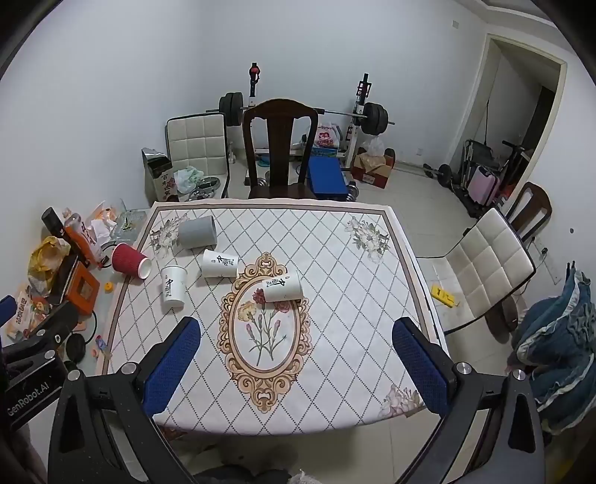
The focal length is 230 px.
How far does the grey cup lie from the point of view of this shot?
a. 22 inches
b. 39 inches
a.
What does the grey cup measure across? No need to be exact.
3 inches.
